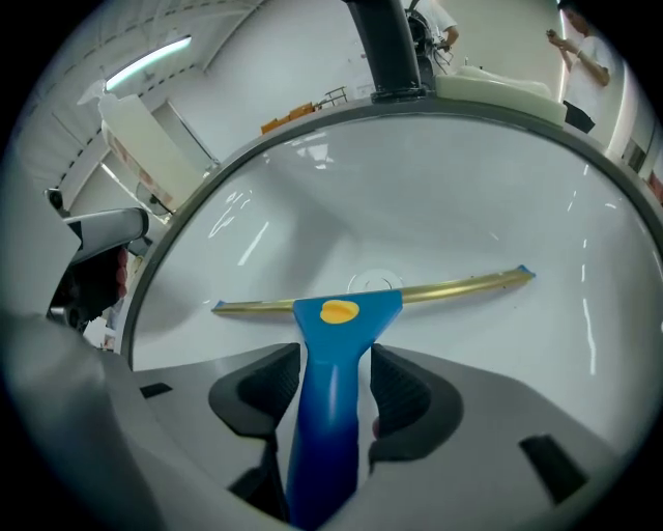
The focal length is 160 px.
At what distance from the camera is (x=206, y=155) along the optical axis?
2558mm

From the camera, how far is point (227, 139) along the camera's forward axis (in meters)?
2.69

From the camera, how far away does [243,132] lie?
9.287 ft
